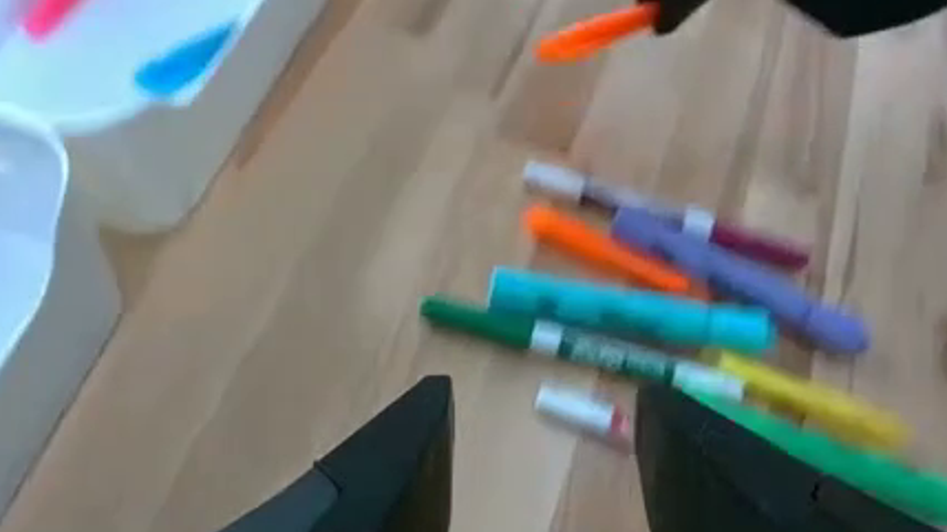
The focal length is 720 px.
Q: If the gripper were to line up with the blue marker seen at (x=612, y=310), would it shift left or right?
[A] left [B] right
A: [B]
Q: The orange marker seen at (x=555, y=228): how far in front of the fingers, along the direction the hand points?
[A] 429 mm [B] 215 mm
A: [B]
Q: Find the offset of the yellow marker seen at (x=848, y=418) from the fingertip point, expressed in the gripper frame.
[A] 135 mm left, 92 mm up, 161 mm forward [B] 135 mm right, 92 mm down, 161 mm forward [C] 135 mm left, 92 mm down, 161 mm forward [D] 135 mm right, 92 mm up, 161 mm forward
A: [B]
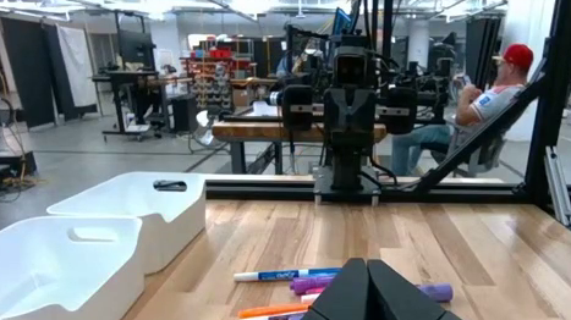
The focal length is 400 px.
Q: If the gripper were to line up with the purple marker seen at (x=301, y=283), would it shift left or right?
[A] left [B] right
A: [A]
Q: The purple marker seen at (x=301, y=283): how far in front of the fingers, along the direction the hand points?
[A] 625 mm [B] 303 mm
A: [B]
